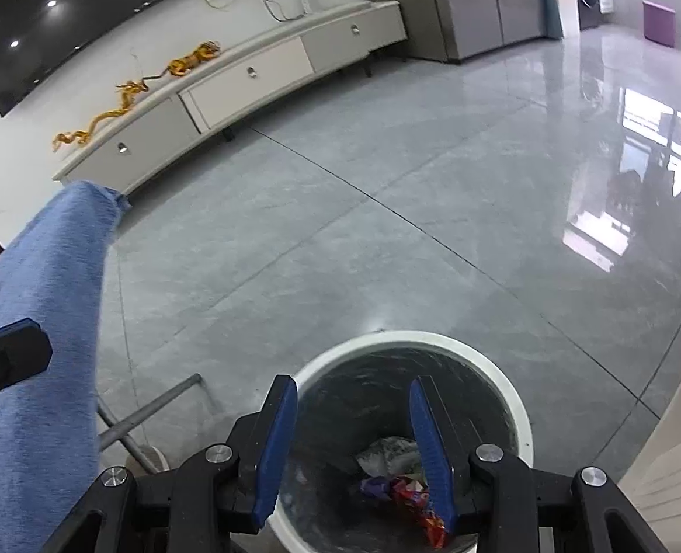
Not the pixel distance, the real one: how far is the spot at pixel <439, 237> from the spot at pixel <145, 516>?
78.4 cm
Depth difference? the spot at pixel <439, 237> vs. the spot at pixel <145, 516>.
72.3 cm
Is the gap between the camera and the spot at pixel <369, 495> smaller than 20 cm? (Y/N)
N
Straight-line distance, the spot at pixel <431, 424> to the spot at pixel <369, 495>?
37.4 cm
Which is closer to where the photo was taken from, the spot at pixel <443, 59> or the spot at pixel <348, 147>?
the spot at pixel <348, 147>
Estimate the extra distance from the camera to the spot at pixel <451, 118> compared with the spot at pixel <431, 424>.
105.5 cm
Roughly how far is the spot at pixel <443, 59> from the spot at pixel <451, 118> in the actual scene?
70.4 cm
